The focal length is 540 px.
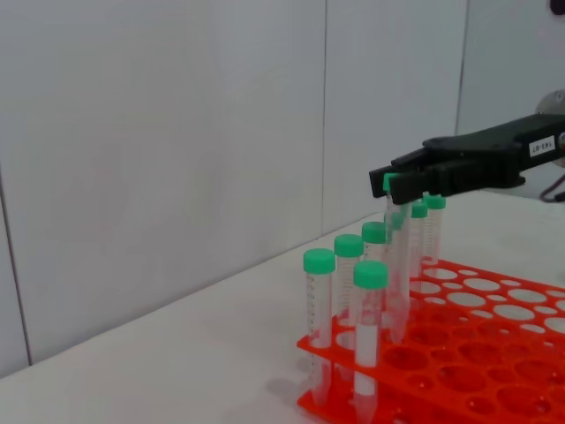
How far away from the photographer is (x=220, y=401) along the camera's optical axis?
38.5 centimetres

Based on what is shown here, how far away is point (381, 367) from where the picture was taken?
0.341 m

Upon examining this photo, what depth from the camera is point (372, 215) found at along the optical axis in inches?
31.40

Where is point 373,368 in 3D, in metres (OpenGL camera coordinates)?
(0.061, -0.097, -0.339)

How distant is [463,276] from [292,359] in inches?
6.75

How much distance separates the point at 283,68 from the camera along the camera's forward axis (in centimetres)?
59.3

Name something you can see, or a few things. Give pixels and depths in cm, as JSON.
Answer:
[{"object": "test tube", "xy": [396, 266], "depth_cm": 40.1}]

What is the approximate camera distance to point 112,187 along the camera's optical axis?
46.9 cm

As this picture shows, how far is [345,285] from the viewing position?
1.242 ft

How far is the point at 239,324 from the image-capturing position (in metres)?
0.490

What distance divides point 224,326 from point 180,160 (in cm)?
16.3

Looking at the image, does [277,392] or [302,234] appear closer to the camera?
[277,392]

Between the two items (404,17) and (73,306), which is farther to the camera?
(404,17)

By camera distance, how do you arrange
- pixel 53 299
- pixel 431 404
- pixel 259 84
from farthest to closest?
1. pixel 259 84
2. pixel 53 299
3. pixel 431 404

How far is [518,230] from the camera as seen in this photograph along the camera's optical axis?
0.740 m

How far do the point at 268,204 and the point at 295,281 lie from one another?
0.100m

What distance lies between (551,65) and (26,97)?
73.9 centimetres

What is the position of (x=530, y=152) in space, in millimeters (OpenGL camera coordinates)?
(160, 39, -343)
